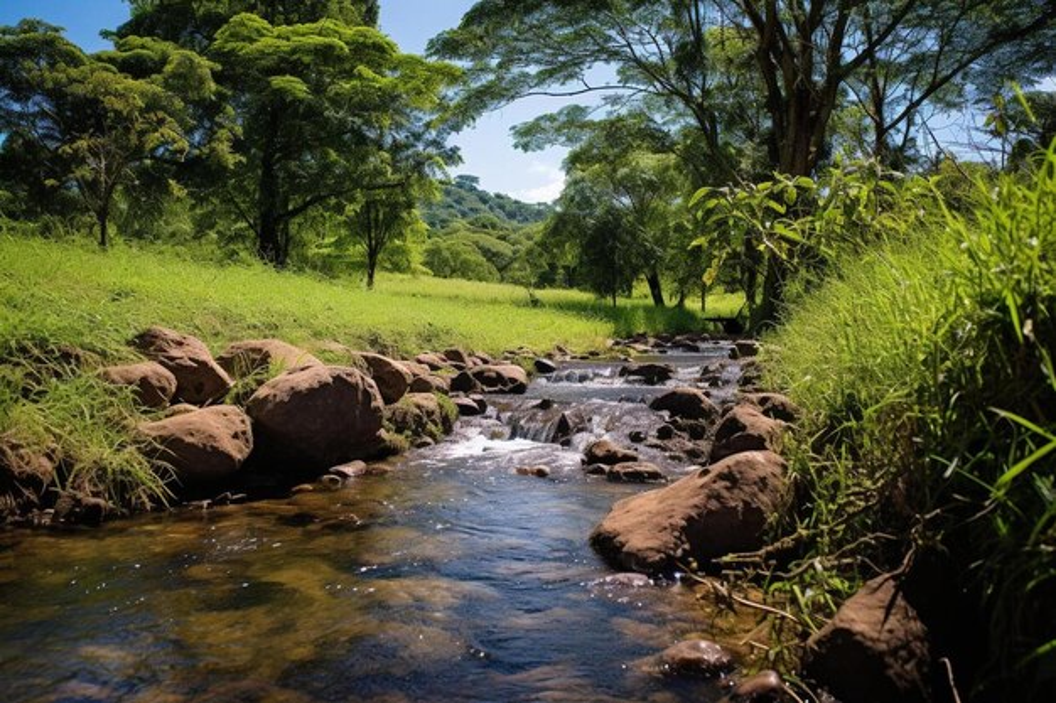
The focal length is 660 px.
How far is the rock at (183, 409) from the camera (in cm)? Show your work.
Edge pixels: (163, 415), (199, 407)
Real size ≈ 34.5 cm
Size in the image = √((199 - 163)² + (415 - 407)²) = 37 px
Distance from the camera = focal length × real size / size in the image = 660 × 34.5 / 37 = 615.4 cm
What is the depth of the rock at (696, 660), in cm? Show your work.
Edge pixels: (659, 655), (733, 661)
Real size ≈ 32.5 cm
Size in the image = √((733 - 659)² + (661 - 655)²) = 74 px
Distance from the camera = focal length × real size / size in the image = 660 × 32.5 / 74 = 289.9 cm
